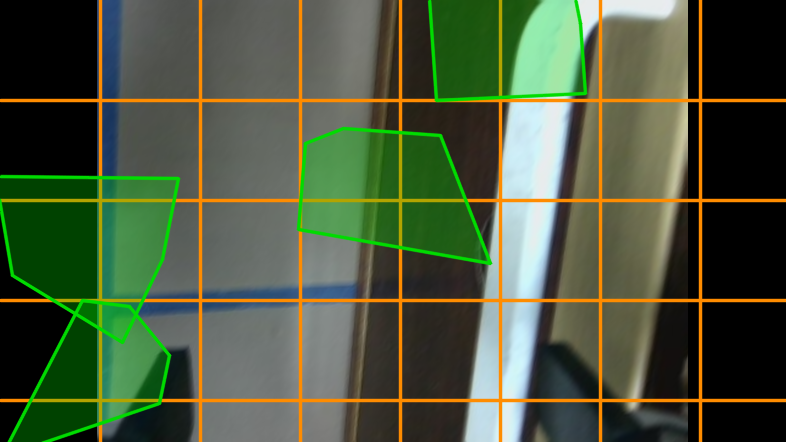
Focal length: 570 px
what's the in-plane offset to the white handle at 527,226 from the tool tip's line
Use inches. right 1.4 inches; up 1.8 inches
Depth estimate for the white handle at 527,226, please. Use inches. 5.0 inches
